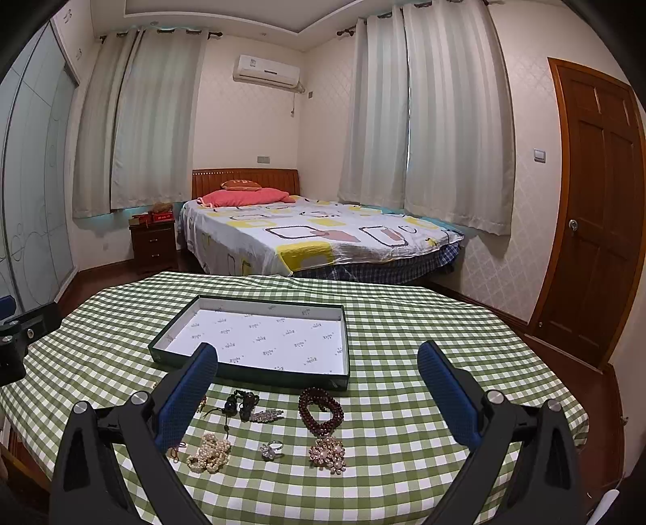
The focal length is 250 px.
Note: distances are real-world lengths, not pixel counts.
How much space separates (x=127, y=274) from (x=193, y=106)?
5.937ft

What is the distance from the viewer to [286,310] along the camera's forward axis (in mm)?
514

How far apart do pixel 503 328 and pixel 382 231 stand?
2.918 ft

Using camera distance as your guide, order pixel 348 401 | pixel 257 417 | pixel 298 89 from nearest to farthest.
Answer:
pixel 257 417
pixel 348 401
pixel 298 89

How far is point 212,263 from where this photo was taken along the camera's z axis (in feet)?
4.558

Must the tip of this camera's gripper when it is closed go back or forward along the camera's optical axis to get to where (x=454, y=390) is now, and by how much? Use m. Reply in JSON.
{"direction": "back", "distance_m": 0.056}

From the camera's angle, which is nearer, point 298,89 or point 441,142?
point 441,142

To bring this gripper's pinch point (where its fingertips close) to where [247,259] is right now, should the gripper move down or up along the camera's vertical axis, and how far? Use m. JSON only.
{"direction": "up", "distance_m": 0.104}

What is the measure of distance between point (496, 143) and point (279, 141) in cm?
246.7

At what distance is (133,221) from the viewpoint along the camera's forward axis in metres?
1.748

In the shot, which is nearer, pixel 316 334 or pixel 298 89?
pixel 316 334

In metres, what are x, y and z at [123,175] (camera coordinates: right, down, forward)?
(-1.831, -0.971, 1.686)

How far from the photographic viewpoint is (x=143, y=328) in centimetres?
42.9

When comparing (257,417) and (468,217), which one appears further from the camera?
(468,217)

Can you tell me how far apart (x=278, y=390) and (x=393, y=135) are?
2.042 metres

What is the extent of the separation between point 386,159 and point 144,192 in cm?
229.5

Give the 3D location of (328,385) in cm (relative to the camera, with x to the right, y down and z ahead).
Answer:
(2.0, 15.1, 32.4)

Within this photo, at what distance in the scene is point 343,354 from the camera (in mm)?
398

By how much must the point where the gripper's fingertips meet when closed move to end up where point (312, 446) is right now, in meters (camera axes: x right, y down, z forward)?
(-0.004, 0.162, 0.113)

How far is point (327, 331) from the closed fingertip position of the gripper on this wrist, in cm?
35.3

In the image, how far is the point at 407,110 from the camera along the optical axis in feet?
5.230

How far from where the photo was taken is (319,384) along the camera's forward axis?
325 millimetres

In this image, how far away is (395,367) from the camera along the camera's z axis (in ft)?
1.247

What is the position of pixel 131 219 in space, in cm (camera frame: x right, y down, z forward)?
(-165.4, -51.4, 173.3)

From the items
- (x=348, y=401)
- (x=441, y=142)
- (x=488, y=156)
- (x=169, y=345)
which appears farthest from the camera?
(x=441, y=142)

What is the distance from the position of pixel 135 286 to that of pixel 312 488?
0.705 m

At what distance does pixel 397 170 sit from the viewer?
1789 millimetres
